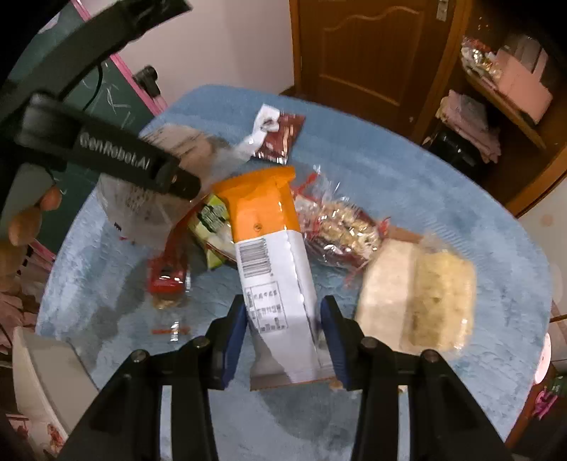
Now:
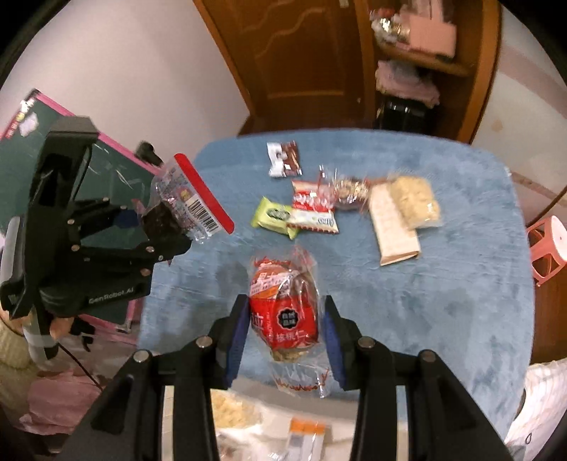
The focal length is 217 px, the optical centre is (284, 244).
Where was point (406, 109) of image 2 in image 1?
[459, 150]
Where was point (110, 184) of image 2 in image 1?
[94, 101]
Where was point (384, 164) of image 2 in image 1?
[423, 207]
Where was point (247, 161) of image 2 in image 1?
[226, 118]
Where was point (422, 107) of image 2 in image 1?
[476, 157]
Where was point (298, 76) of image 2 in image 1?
[359, 66]
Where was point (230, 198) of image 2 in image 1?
hidden
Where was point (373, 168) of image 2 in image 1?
[403, 205]
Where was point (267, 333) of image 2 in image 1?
moved
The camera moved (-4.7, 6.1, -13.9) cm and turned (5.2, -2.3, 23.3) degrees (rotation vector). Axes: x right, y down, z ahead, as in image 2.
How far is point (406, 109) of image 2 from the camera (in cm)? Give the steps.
In image 1: (459, 150)
Lens distortion: too large to triangulate
Depth by eye ≈ 72.0 cm
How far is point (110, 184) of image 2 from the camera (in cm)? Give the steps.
In image 1: (94, 101)
Lens distortion: too large to triangulate
Depth by eye ≈ 46.9 cm
